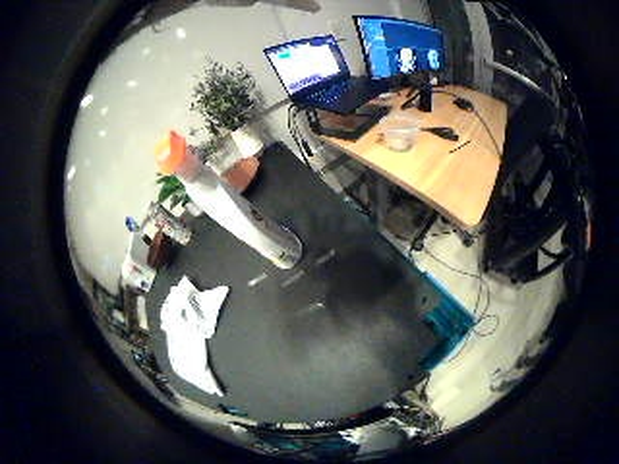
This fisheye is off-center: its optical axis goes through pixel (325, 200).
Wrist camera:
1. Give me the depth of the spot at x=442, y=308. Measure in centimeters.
About 14.5 centimeters
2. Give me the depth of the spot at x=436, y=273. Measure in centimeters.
About 74.7 centimeters
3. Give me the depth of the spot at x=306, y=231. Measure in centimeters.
About 30.1 centimeters
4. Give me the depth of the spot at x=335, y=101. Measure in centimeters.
About 42.0 centimeters
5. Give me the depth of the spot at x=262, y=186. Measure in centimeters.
About 45.1 centimeters
